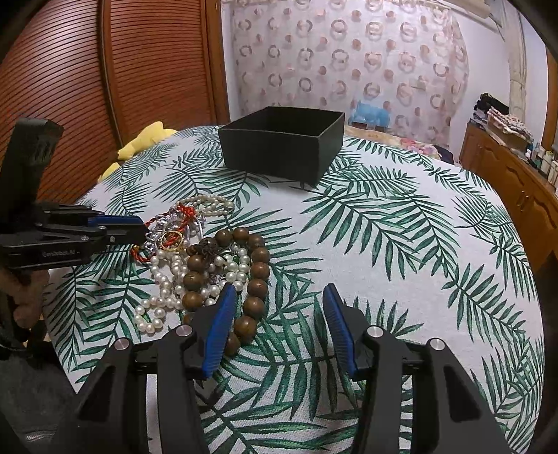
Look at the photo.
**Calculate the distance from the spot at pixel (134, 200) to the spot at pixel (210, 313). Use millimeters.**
Best guess: 239 millimeters.

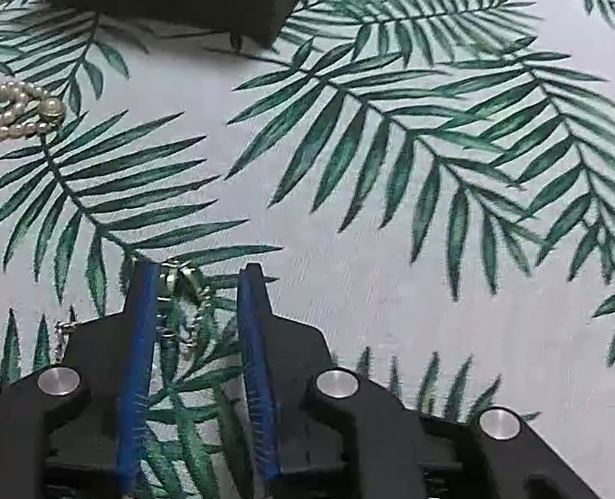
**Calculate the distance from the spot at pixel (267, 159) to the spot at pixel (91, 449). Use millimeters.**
Best guess: 124 millimeters.

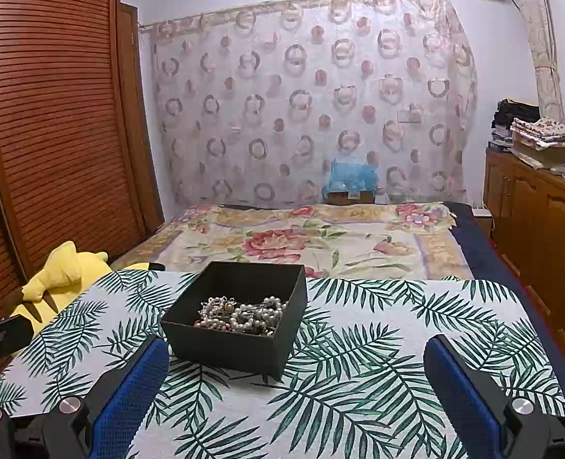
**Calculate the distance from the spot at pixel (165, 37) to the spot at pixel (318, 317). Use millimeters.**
Best guess: 2480 millimeters.

